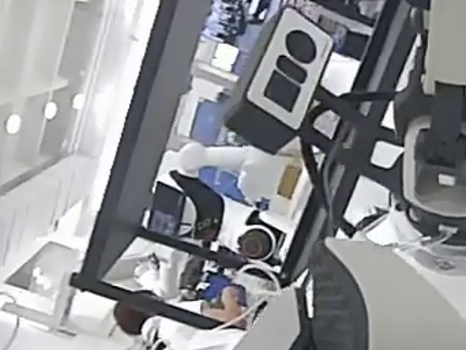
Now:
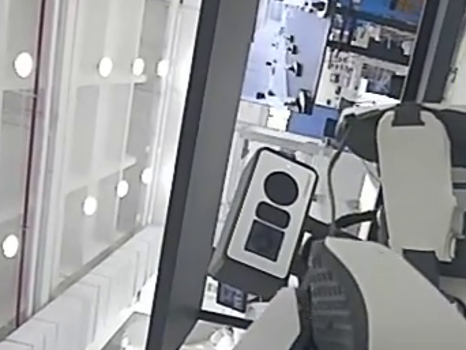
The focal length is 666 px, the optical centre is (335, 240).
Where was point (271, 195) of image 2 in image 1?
[291, 49]
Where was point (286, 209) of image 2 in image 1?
[304, 66]
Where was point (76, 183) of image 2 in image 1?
[1, 98]
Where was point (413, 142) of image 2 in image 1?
out of view
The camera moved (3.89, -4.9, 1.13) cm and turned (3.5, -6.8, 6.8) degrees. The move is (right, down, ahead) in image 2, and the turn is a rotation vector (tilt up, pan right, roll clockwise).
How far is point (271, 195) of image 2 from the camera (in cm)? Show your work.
Match in image 1: (291, 49)
Lens distortion: small
Without the rotation = (291, 49) rotated by (-3.5, 6.8, -6.8) degrees = (351, 94)
Parallax in y = 94 − 195 = -101 px
Pixels from centre = 94 − 240 = -146 px
Depth = (focal length × move down − pixels from centre × move ahead) ÷ parallax = (666 × (-4.9) − (-146) × 1.13) ÷ (-101) = (-3263.4 − (-164.98)) ÷ (-101) = -3098.42 ÷ (-101) = 30.7 cm
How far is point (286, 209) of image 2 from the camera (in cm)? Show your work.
Match in image 1: (304, 66)
Lens distortion: small
Without the rotation = (304, 66) rotated by (-3.5, 6.8, -6.8) degrees = (365, 109)
Parallax in y = 109 − 209 = -100 px
Pixels from centre = 109 − 240 = -131 px
Depth = (focal length × move down − pixels from centre × move ahead) ÷ parallax = (666 × (-4.9) − (-131) × 1.13) ÷ (-100) = (-3263.4 − (-148.03)) ÷ (-100) = -3115.37 ÷ (-100) = 31.2 cm
